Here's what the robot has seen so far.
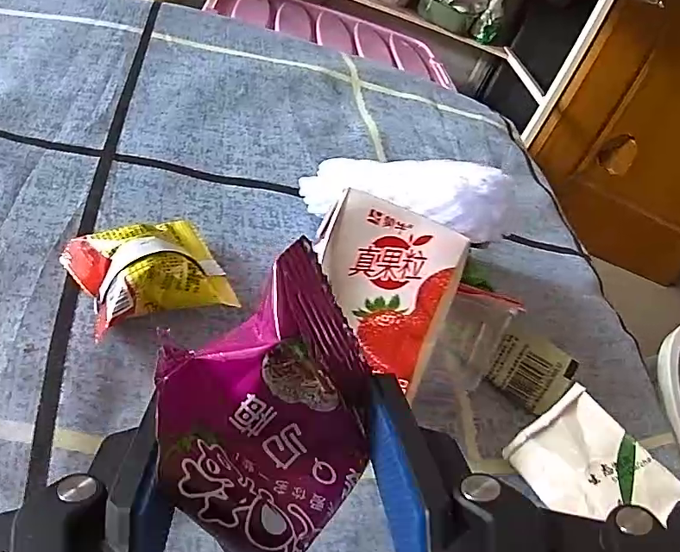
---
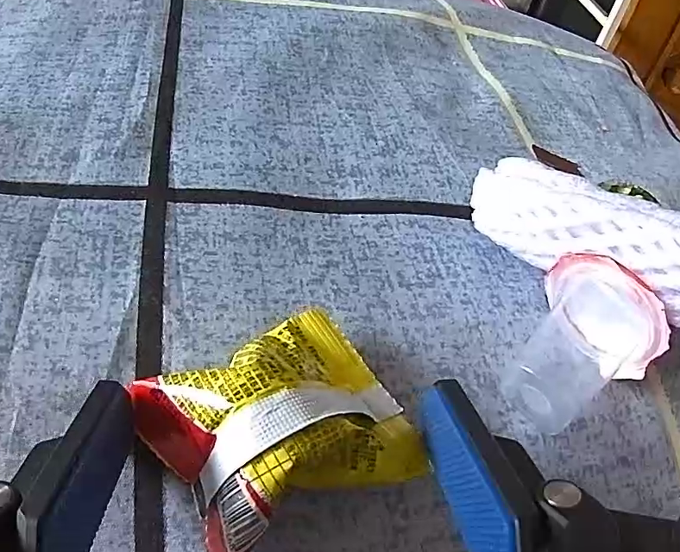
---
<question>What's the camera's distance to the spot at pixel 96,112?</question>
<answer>The spot at pixel 96,112 sits about 18.0 centimeters away.</answer>
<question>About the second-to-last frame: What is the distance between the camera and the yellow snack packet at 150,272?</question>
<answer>The yellow snack packet at 150,272 sits about 18.0 centimeters away.</answer>
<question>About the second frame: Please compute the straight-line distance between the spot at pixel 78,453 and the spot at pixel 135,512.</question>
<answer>My estimate is 3.2 centimeters.</answer>
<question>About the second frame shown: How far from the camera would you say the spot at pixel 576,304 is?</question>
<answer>The depth is 15.3 centimeters.</answer>
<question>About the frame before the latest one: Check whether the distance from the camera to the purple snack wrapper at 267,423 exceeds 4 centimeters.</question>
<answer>yep</answer>
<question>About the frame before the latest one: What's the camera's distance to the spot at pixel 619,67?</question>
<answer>That's 108.0 centimeters.</answer>
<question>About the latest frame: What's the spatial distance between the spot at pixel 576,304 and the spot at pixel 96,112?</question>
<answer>Roughly 18.2 centimeters in a straight line.</answer>
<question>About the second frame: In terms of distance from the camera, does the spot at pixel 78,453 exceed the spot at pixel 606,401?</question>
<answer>nope</answer>
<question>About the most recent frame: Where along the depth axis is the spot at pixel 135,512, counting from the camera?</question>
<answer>The camera is 10.6 centimeters from the spot at pixel 135,512.</answer>
